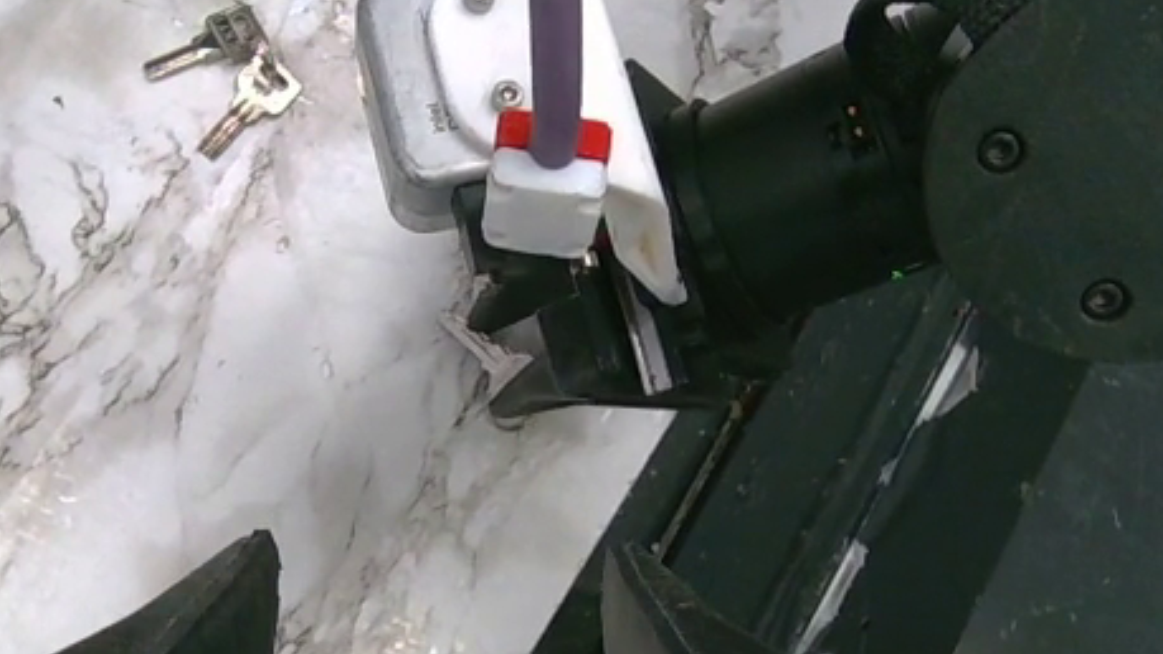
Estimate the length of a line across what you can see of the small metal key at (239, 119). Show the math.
True size ≈ 4.1 cm
Edges: (207, 157), (285, 66)
Size in the image = √((285 - 207)² + (157 - 66)²) = 120 px
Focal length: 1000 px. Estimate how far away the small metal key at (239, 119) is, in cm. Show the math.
Distance from the camera = focal length · true size / size in the image = 1000 · 4.1 / 120 = 34.2 cm
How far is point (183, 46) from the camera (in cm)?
32.7
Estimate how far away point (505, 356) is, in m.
0.351
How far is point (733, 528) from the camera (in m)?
0.375
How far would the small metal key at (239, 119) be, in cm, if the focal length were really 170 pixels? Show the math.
Distance from the camera = focal length · true size / size in the image = 170 · 4.1 / 120 = 5.8 cm
